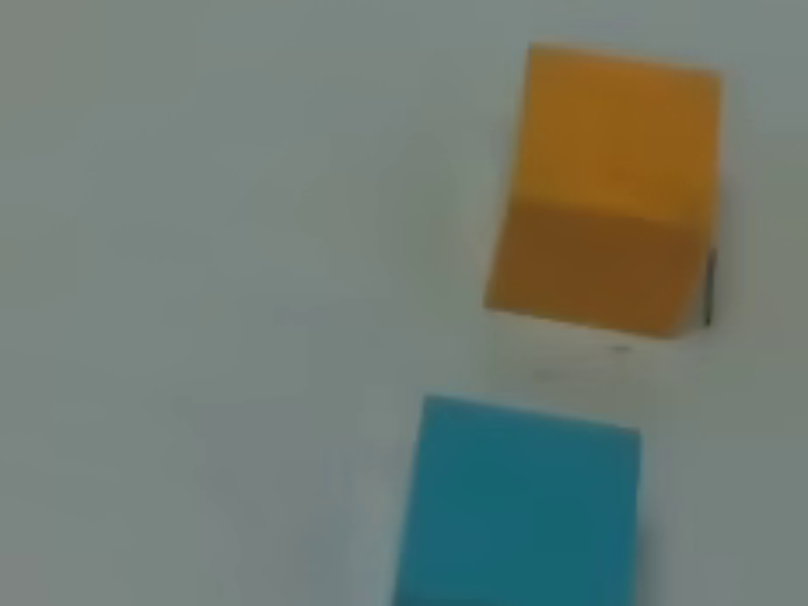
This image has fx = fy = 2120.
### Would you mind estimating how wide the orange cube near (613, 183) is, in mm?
That'd be about 40 mm.

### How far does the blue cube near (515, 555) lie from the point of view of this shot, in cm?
36.1 cm from the camera.

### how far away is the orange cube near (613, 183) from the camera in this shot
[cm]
Roughly 41.0 cm.

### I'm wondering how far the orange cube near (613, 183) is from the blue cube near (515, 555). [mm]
Around 84 mm.

